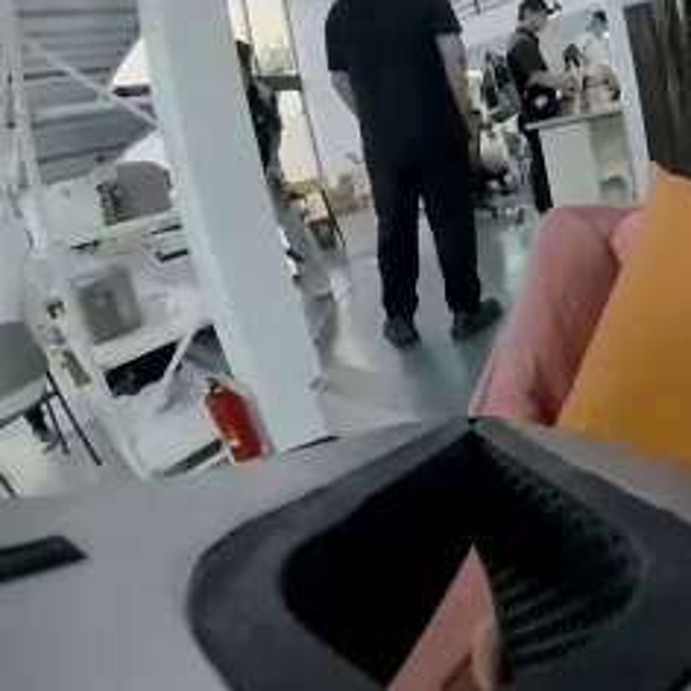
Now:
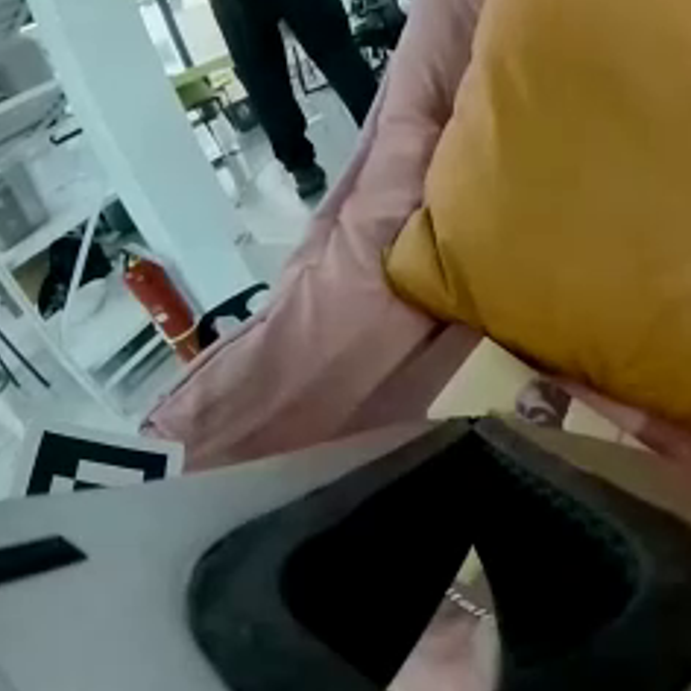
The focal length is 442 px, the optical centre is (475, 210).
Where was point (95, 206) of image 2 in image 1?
[188, 326]
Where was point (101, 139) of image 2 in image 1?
[205, 265]
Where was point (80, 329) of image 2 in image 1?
[146, 421]
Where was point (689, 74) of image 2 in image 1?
out of view
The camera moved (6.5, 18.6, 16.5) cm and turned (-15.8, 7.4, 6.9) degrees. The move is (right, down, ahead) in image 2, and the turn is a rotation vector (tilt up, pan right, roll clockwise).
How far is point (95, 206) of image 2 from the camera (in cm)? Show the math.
Match in image 1: (188, 326)
Lens distortion: too large to triangulate
Depth by eye ≈ 119.6 cm
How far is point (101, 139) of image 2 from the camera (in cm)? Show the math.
Match in image 1: (205, 265)
Lens distortion: too large to triangulate
Depth by eye ≈ 107.2 cm
